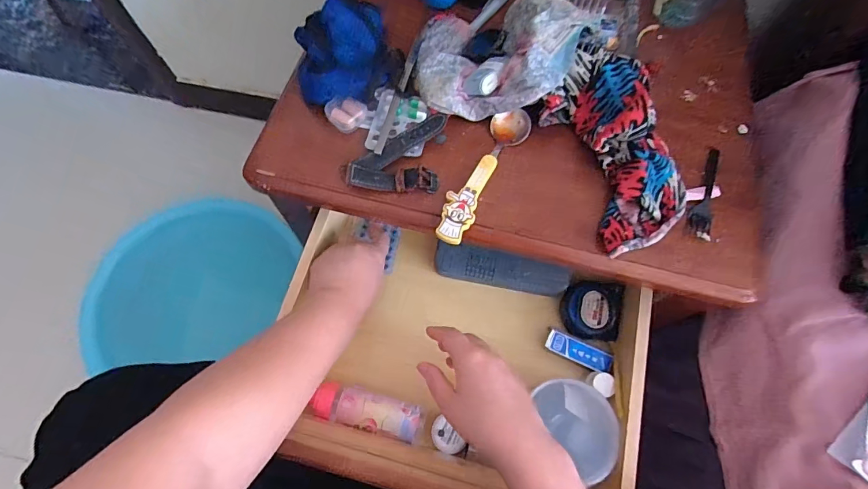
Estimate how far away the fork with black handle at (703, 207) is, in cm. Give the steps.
Opposite edges: (711, 148), (701, 239)
Actual size across the view ≈ 8.8 cm
Size in pixels = √((711 − 701)² + (239 − 148)²) = 92 px
Focal length ≈ 420 px
Distance from the camera = focal length × actual size ÷ size in pixels = 420 × 8.8 ÷ 92 = 40.2 cm
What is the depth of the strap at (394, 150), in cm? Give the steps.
Opposite edges: (346, 177), (436, 177)
Actual size across the view ≈ 8.7 cm
Size in pixels = 436 − 346 = 90 px
Distance from the camera = focal length × actual size ÷ size in pixels = 420 × 8.7 ÷ 90 = 40.6 cm
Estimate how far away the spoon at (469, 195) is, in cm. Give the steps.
Opposite edges: (521, 109), (438, 239)
Actual size across the view ≈ 14.6 cm
Size in pixels = √((521 − 438)² + (239 − 109)²) = 154 px
Distance from the camera = focal length × actual size ÷ size in pixels = 420 × 14.6 ÷ 154 = 39.8 cm
